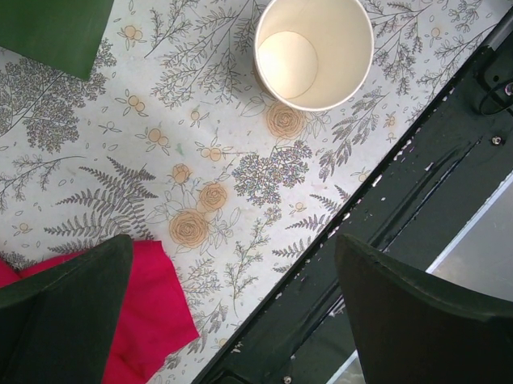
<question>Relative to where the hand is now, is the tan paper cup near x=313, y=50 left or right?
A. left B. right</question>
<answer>B.</answer>
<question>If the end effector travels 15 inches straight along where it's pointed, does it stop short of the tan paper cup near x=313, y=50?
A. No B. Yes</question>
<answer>A.</answer>
